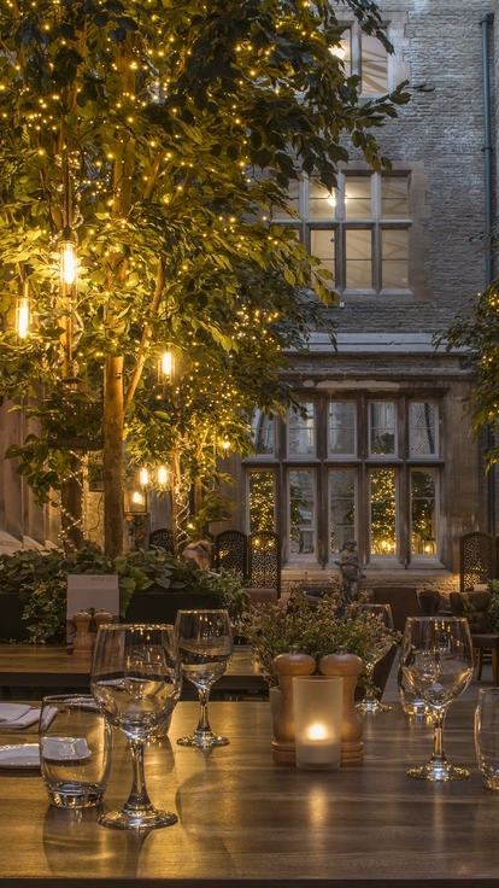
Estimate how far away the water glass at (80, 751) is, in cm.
165.0
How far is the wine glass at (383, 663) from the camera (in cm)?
274.4
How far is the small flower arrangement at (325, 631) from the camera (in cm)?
215.2
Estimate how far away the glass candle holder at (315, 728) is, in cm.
193.4
